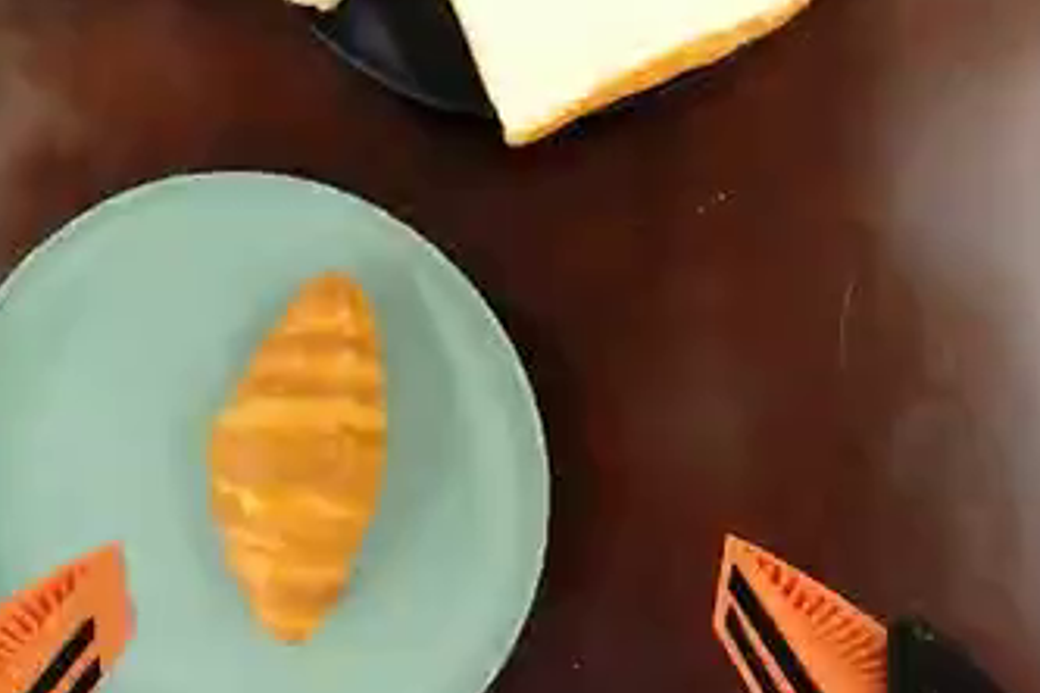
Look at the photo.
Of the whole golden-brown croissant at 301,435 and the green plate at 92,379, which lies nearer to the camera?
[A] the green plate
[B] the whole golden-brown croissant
B
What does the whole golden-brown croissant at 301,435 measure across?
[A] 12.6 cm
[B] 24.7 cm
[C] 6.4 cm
C
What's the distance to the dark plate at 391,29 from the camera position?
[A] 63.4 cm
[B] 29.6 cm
B
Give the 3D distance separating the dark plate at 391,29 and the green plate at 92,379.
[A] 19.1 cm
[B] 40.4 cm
A
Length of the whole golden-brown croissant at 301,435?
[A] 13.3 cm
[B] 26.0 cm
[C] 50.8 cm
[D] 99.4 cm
A
